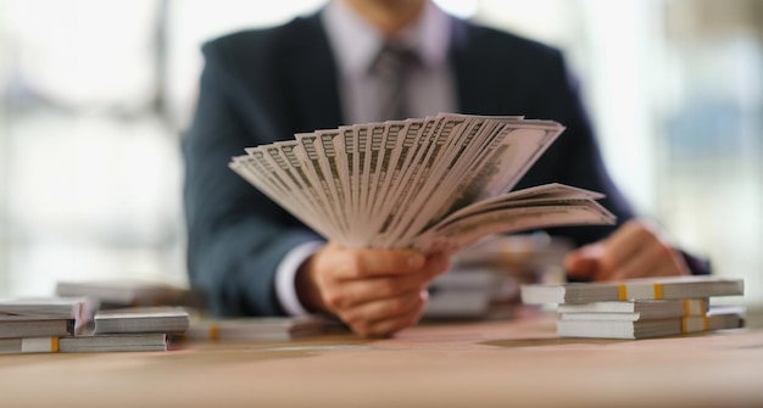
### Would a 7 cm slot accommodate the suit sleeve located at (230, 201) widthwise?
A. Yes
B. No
B. No

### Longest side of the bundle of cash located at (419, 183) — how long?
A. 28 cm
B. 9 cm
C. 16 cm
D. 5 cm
A. 28 cm

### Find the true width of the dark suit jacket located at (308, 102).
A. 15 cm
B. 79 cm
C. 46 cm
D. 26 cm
C. 46 cm

